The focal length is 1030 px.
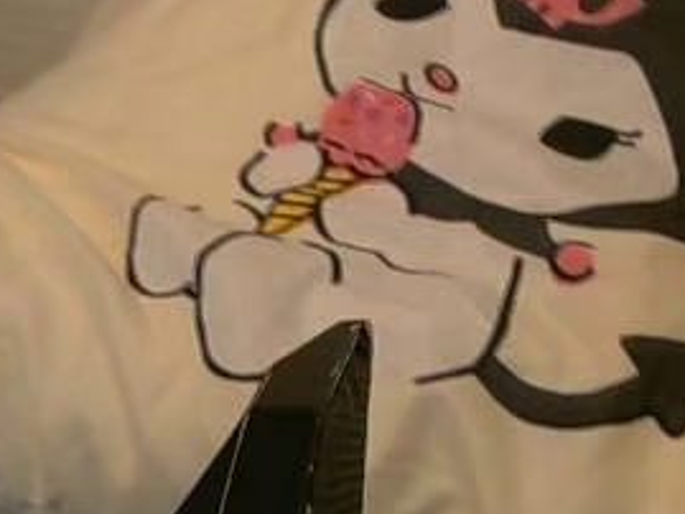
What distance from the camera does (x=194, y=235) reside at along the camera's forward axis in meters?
0.246

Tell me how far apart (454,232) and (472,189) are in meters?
0.014

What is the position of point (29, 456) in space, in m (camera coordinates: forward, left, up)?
(0.232, 0.065, -0.042)

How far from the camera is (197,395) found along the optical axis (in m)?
0.214

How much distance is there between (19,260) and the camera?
0.834ft

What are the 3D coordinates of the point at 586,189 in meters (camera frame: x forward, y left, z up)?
(0.234, -0.057, 0.015)

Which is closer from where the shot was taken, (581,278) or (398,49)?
(581,278)

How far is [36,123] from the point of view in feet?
1.013

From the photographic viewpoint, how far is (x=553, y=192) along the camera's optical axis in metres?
0.235

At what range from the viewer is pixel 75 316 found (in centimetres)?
23.8

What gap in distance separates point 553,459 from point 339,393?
0.104 meters

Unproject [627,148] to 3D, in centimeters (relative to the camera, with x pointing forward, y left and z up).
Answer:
(24.3, -6.9, 2.6)

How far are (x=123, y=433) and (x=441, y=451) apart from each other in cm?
6.6

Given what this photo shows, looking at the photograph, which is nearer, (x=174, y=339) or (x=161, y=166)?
(x=174, y=339)

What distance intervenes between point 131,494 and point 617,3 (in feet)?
0.566

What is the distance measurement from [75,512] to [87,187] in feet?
0.270

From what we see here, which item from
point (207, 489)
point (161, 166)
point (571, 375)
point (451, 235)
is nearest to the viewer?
point (207, 489)

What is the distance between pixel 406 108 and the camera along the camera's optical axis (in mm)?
263

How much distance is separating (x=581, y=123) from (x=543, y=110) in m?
0.010

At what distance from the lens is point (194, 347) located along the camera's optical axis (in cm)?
22.2

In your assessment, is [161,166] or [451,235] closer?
[451,235]

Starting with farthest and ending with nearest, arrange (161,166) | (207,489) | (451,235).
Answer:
(161,166) → (451,235) → (207,489)

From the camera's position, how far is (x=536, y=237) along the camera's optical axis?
22.5 centimetres
